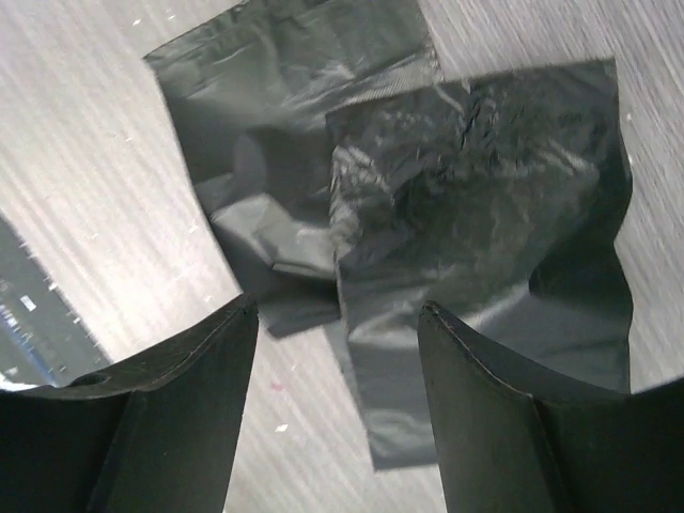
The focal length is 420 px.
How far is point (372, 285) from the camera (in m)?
0.236
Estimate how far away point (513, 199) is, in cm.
21.5
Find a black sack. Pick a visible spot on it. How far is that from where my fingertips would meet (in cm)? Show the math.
Where the fingertips would meet: at (335, 306), depth ≈ 14.9 cm
Black sack: at (478, 189), depth ≈ 21.8 cm
Forward = object depth - fingertip depth = 21.8 - 14.9 = 6.9 cm
Right of the fingertips ≈ 7.3 cm
Down from the fingertips ≈ -5.3 cm
Total distance = √(forward² + right² + down²) = √(6.9² + 7.3² + (-5.3)²) = 11.4 cm
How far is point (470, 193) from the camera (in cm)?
21.9
